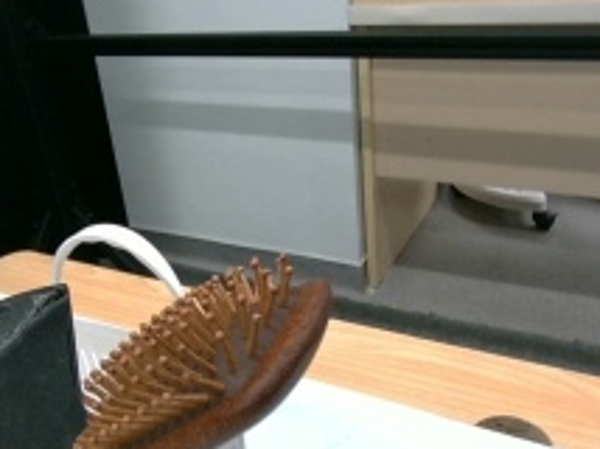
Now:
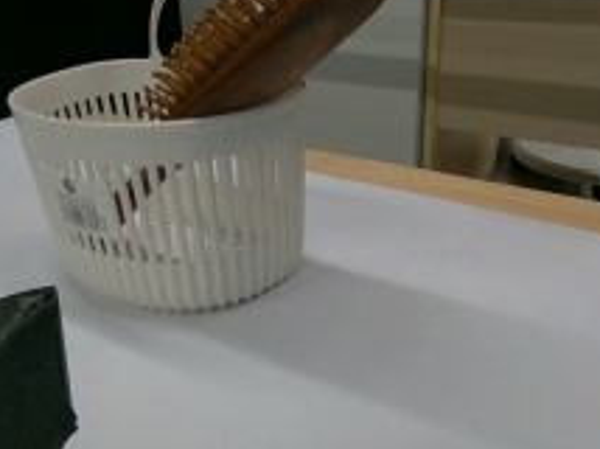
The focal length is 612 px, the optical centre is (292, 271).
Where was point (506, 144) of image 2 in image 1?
[444, 174]
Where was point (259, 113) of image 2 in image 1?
out of view
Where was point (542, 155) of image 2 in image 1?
[481, 185]
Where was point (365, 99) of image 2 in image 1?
[302, 153]
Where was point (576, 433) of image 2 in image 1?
out of view
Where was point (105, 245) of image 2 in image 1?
out of view
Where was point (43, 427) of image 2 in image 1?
on the gripper
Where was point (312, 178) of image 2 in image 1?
hidden
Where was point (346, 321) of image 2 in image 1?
out of view
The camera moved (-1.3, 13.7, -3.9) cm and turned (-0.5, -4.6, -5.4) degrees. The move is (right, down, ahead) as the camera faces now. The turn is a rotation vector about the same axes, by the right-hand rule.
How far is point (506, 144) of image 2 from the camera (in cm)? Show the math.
Match in image 1: (444, 174)
Lens distortion: small
Without the rotation = (444, 174) rotated by (0.5, 4.6, 5.4) degrees = (507, 184)
Disparity in y = 184 - 144 = 40 px
Pixels from centre = 184 - 271 = -87 px
Depth = (focal length · move down - pixels from centre · move ahead) / disparity = (612 · 13.7 - (-87) · (-3.9)) / 40 = (8384.4 - 339.3) / 40 = 8045.1 / 40 = 201.1 cm
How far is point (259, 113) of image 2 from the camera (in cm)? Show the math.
Match in image 1: out of view, so can't triangulate
Depth ≈ 26.8 cm
